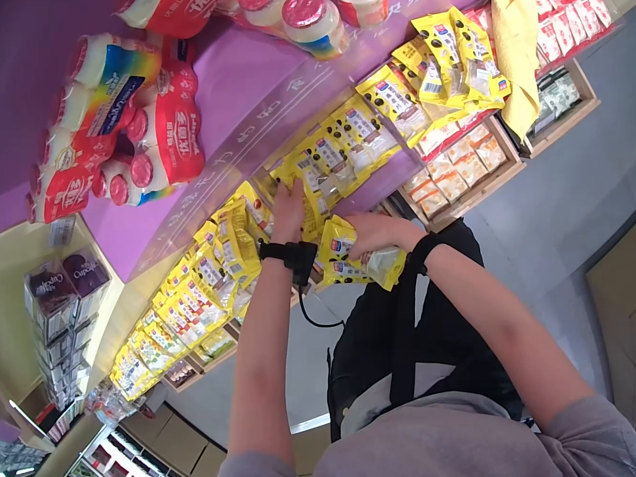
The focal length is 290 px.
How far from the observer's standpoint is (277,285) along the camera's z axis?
37.8 centimetres

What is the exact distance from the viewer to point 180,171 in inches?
10.59

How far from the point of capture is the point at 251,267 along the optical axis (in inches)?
20.20

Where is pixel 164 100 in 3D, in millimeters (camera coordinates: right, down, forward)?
(-154, -131, 231)

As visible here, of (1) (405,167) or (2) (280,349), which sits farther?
(1) (405,167)

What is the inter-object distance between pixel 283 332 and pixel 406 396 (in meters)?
0.182

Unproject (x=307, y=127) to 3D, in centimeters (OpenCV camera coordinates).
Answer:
(-2.4, -21.8, 54.6)

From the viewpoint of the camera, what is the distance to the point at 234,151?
34.9 centimetres

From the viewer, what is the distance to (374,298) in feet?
1.887

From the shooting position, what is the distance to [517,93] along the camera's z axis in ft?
1.081

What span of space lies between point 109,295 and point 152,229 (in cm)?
22.0

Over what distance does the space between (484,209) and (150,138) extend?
1.144 m

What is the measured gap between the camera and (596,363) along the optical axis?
3.208 ft

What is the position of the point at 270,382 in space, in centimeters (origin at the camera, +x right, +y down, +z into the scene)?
(-5.9, 16.9, 31.0)

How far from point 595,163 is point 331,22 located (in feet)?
4.291

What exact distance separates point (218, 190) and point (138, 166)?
315 millimetres

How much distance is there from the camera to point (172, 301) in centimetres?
66.9

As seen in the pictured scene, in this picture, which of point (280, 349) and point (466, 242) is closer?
point (280, 349)

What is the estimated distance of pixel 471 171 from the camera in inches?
27.39

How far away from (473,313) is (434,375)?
0.352ft

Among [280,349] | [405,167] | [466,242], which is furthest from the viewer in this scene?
[466,242]

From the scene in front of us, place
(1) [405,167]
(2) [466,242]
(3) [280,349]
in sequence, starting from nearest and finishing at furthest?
(3) [280,349], (1) [405,167], (2) [466,242]
